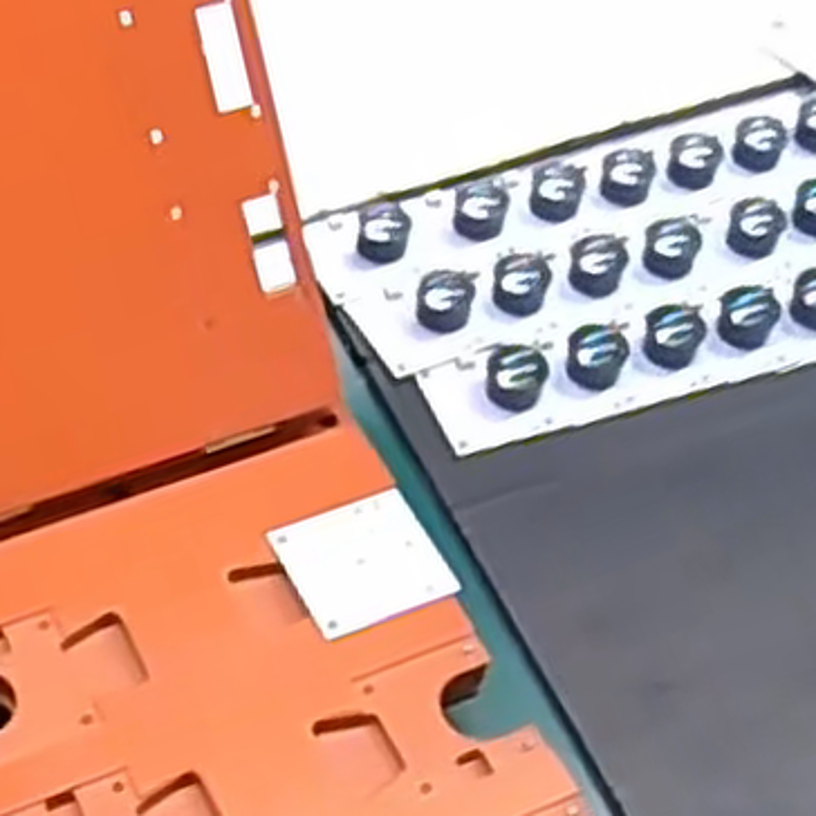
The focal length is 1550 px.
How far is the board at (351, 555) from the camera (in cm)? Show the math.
Endpoints: (293, 588), (430, 536)
Real span ≈ 4.6 cm
Span in the image = sqrt((430 - 293)^2 + (588 - 536)^2) = 147 px
Distance from the camera = focal length * real span / span in the image = 1550 * 4.6 / 147 = 48.5 cm
